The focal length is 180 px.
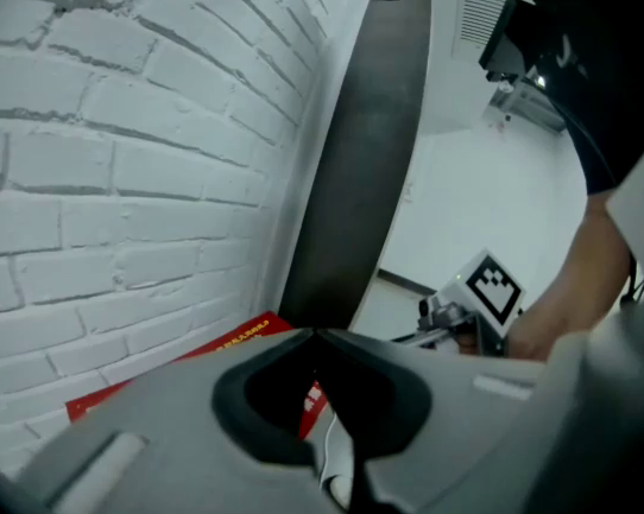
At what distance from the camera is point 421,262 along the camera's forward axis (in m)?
2.729

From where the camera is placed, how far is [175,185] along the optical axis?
0.170 meters

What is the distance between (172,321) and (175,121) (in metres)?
0.300

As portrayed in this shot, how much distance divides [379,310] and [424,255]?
1194mm

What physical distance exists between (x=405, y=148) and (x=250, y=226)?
0.351 metres

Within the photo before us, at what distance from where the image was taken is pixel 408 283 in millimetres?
2844

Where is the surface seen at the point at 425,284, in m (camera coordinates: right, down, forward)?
(1.683, 0.455, 2.735)

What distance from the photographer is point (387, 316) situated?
87.28 inches

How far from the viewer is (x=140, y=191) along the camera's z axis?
135 millimetres

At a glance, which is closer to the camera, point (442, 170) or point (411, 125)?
point (411, 125)

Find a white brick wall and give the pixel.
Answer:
[98,177]

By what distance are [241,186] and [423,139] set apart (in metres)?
3.312

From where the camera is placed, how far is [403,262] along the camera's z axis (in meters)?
2.859

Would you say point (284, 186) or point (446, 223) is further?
point (446, 223)

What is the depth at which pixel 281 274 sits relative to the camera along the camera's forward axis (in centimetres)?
46.0

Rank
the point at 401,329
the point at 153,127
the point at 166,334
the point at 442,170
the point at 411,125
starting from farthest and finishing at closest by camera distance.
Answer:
the point at 442,170 → the point at 401,329 → the point at 411,125 → the point at 166,334 → the point at 153,127

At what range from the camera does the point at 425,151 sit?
8.007 ft

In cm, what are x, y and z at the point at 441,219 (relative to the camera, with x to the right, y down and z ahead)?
(186.1, -56.0, 251.3)
